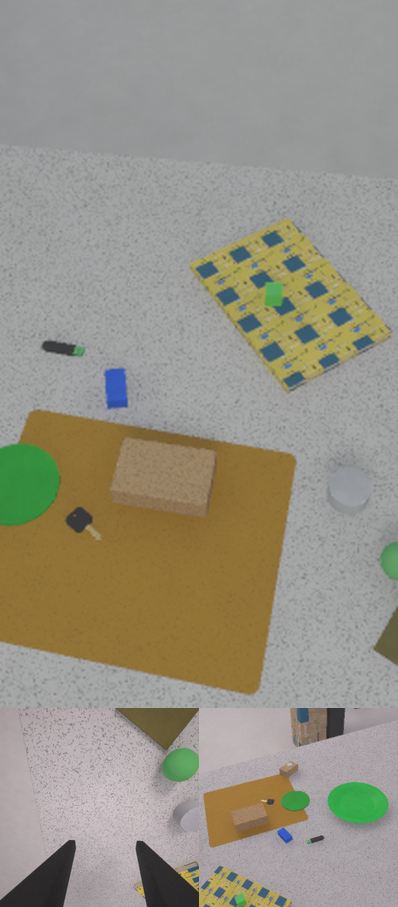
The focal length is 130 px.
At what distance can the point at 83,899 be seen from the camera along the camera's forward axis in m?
0.355

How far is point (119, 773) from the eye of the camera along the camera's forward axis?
178 millimetres

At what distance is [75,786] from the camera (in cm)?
18.9

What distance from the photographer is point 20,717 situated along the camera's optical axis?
149mm

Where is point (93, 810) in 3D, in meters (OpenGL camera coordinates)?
(-0.010, -0.005, -0.209)

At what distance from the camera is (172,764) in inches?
5.55

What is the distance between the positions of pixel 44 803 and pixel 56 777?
1.97 inches

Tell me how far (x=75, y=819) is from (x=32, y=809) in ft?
3.038

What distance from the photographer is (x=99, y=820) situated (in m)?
0.220

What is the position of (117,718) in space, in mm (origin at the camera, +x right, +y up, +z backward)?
(21, 104, -147)

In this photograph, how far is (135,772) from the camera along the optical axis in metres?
0.177

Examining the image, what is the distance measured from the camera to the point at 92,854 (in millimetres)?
262

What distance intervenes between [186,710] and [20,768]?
959mm

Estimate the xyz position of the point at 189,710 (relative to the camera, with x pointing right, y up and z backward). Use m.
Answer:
(0.102, 0.110, -0.138)

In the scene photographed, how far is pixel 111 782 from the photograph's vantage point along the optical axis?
0.185 metres

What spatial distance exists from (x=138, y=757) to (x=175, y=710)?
6.1 cm

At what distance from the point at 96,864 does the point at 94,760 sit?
0.716 ft
